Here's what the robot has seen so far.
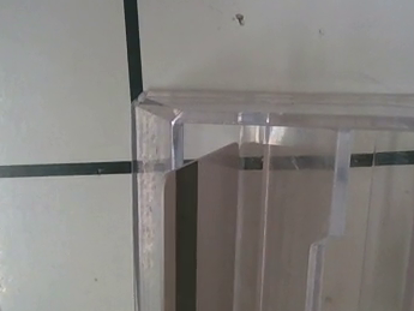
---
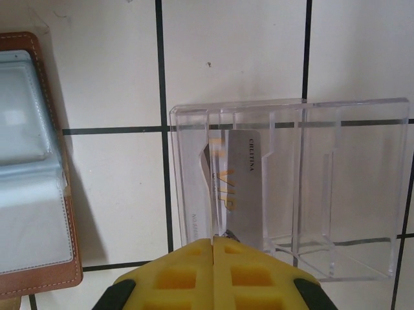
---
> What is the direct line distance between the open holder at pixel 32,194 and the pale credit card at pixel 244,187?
roughly 13.1 centimeters
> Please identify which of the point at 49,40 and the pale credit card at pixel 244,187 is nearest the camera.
the pale credit card at pixel 244,187
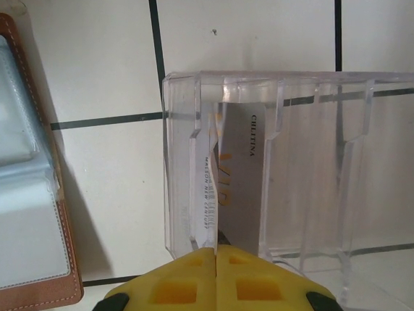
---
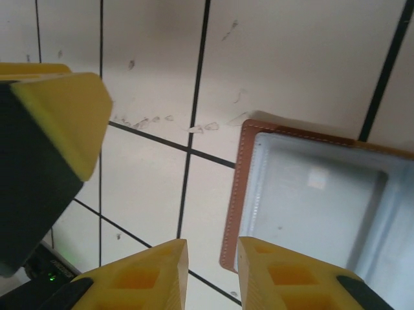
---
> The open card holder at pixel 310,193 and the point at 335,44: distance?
roughly 7.4 centimeters
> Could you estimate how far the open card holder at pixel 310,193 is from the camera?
roughly 13.2 centimeters
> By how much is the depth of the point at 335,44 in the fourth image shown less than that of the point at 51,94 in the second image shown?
3.5 centimeters
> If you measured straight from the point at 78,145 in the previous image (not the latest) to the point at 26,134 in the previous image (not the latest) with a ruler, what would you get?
roughly 2.6 centimeters
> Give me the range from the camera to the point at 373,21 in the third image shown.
roughly 15.7 centimeters
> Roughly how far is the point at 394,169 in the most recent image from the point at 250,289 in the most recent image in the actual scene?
roughly 8.7 centimeters
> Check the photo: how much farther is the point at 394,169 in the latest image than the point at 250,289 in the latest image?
roughly 4.3 centimeters
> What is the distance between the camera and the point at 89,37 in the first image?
roughly 14.1 centimeters
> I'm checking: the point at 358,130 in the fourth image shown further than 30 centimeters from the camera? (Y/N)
N
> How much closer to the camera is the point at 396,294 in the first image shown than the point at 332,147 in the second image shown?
4.6 centimeters
